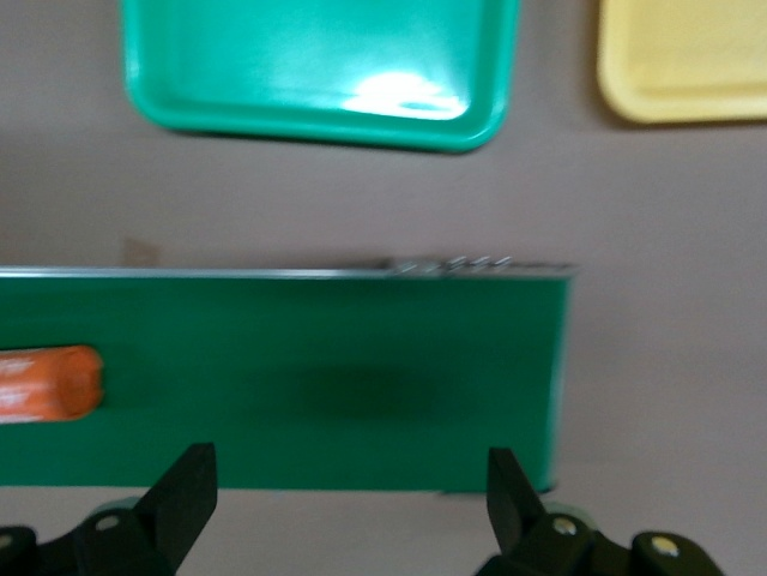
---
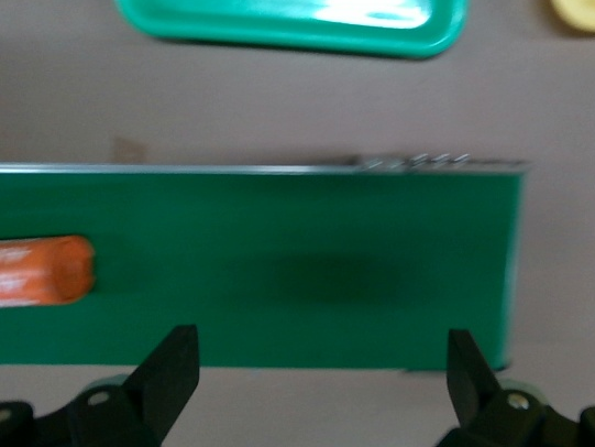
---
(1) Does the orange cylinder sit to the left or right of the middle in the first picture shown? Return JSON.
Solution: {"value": "left"}
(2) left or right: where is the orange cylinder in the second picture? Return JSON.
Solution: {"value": "left"}
